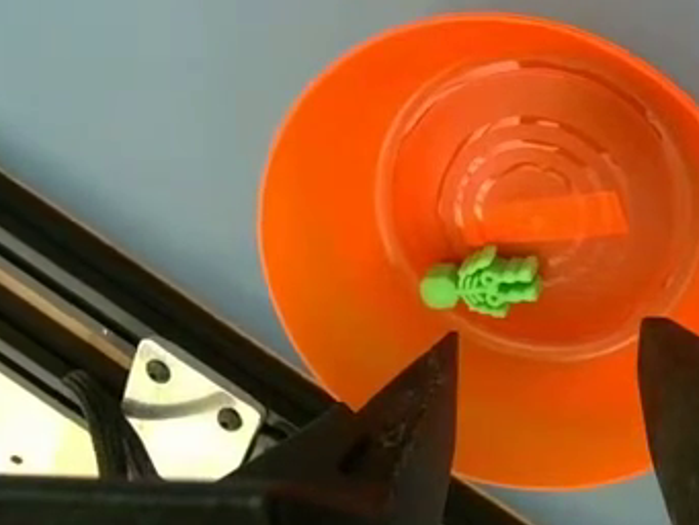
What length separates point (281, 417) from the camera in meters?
0.235

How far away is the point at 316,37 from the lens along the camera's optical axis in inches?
7.37

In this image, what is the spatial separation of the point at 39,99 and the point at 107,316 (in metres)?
0.076

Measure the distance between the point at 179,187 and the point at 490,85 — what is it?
0.373 ft

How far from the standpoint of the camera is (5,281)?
0.880 ft

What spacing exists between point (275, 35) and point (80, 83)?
75 mm

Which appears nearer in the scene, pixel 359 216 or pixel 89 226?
pixel 359 216

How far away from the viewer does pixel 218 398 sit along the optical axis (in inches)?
9.41

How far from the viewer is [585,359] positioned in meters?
0.188

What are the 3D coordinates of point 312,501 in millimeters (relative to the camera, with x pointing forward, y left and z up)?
(46, 2, -16)

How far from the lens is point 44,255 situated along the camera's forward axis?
9.82 inches

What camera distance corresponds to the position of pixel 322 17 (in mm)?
184

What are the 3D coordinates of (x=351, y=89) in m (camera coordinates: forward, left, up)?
(0.153, -0.001, 0.040)

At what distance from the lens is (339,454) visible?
0.066 meters

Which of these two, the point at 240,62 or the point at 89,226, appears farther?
the point at 89,226

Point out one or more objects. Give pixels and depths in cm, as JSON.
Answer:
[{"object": "orange bowl", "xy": [515, 240], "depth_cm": 18.5}]

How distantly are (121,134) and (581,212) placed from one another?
15.1cm
